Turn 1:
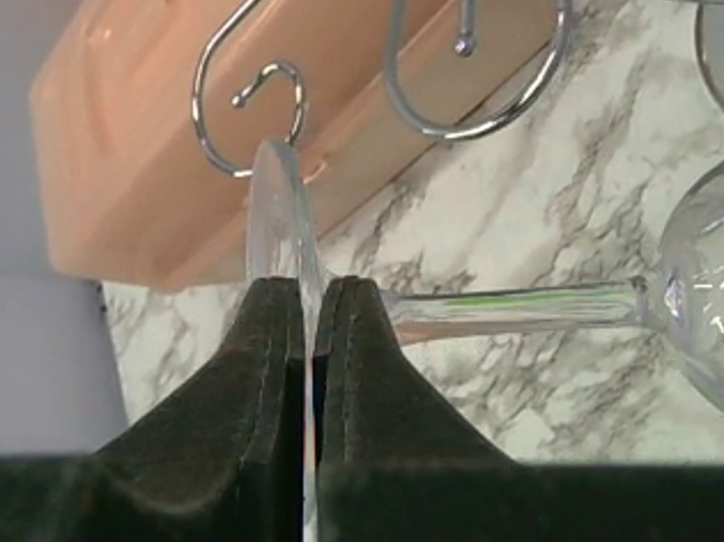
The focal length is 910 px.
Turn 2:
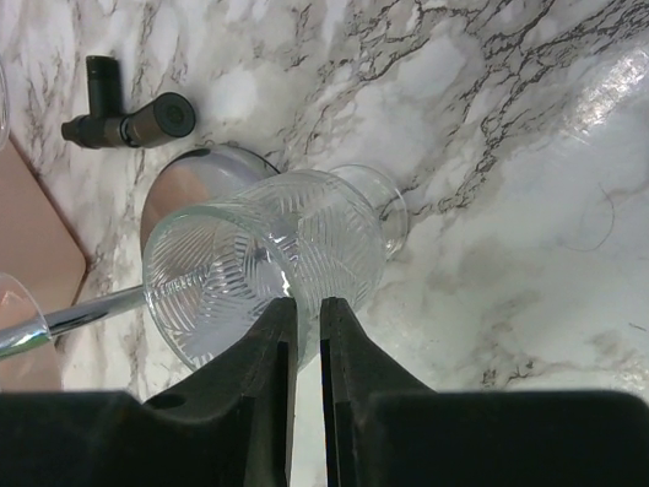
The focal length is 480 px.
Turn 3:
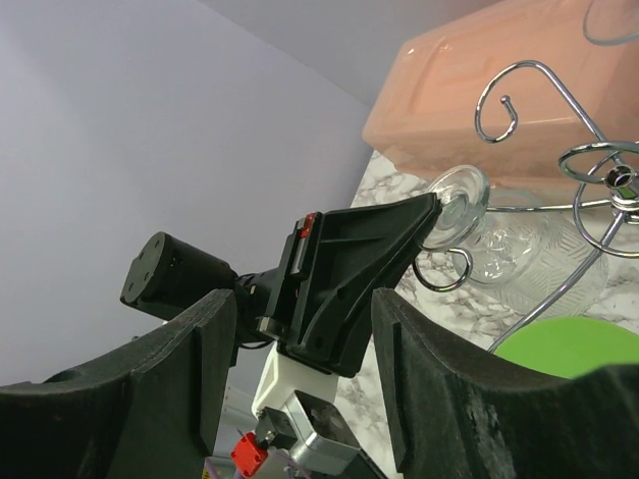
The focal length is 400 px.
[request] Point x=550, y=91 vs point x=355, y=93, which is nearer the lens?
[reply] Point x=550, y=91.
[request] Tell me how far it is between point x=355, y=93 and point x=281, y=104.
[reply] About 20.5 cm.
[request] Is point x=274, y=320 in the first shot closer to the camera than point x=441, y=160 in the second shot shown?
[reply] Yep.
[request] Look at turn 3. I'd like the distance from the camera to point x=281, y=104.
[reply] About 102.2 cm.
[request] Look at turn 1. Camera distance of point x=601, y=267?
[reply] About 58.1 cm.
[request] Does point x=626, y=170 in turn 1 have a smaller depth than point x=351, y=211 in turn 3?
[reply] Nope.
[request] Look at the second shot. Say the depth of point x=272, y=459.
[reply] About 9.6 cm.
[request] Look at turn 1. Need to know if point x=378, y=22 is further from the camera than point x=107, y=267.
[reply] Nope.
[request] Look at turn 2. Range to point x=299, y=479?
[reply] About 32.7 cm.
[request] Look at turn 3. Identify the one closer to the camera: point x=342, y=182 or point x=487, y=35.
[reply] Point x=487, y=35.
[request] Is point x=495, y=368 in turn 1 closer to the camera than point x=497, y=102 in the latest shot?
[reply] Nope.
